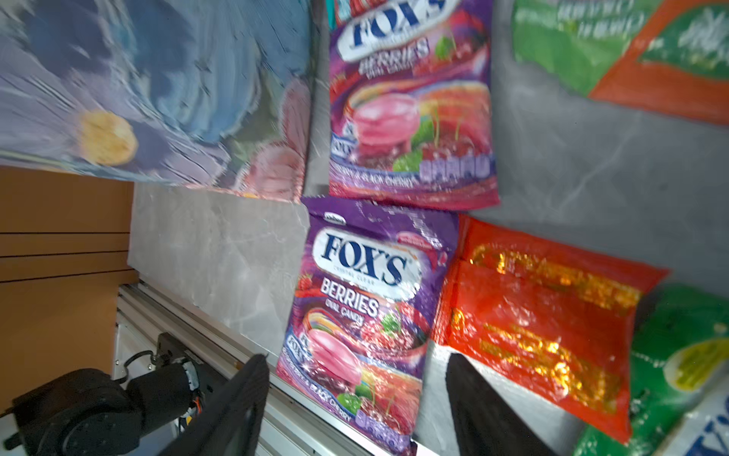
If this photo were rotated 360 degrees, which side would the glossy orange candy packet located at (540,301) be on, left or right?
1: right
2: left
1: right
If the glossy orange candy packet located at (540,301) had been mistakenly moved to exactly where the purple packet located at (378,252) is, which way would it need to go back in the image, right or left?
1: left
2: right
2: right
